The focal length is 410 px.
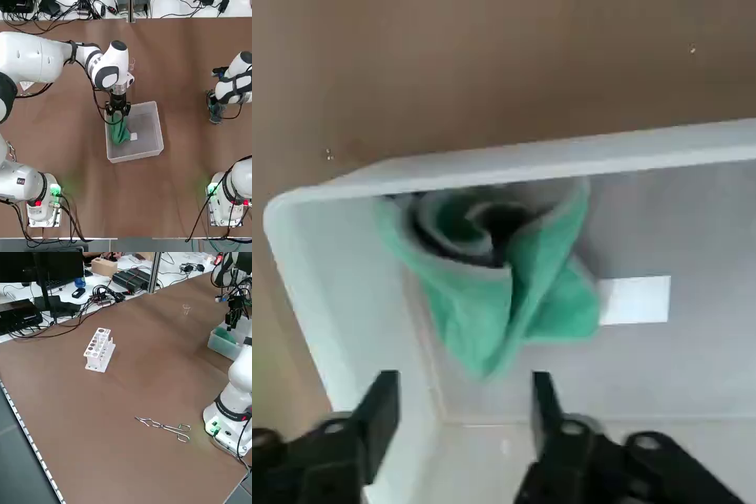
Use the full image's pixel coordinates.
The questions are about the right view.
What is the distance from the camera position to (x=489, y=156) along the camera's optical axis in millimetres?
200

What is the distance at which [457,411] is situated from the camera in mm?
334

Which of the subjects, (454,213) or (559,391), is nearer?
(454,213)

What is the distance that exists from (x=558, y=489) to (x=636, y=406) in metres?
0.27

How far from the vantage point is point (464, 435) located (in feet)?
1.08

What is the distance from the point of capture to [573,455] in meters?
0.09

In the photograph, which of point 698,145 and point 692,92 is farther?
point 692,92

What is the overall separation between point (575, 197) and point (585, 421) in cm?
15.2

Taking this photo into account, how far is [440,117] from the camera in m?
0.23

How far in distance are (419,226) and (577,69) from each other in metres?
0.12

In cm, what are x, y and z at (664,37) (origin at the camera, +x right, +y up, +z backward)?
(8.1, 10.8, -20.9)

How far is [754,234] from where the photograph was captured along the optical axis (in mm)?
250

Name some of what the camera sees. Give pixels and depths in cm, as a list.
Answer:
- white label (635,301): 27.5 cm
- green cloth (513,285): 23.2 cm

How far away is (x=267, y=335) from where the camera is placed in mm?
319

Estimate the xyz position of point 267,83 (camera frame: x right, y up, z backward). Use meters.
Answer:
(-0.138, 0.098, -0.231)

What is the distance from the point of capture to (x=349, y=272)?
8.01 inches

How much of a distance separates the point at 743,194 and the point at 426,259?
0.605 feet

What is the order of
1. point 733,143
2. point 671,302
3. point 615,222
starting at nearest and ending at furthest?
point 733,143 < point 615,222 < point 671,302
